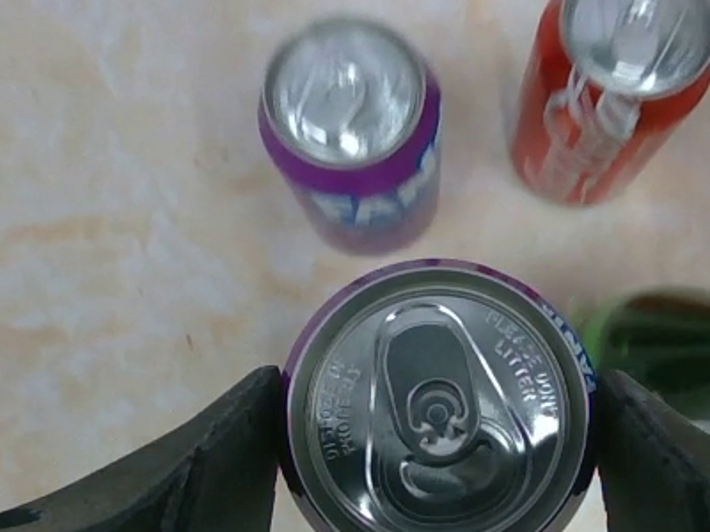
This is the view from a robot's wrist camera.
In this picture, how far from the camera is point (x=492, y=483), in centimetres? Leave out the unit. -> 12.0
In this picture, how far from the camera is point (x=620, y=7), in centimetres? Leave out the unit. -> 22.8
In this picture, how far from the camera is point (x=389, y=327), in centimetres? Leave out the unit. -> 12.8
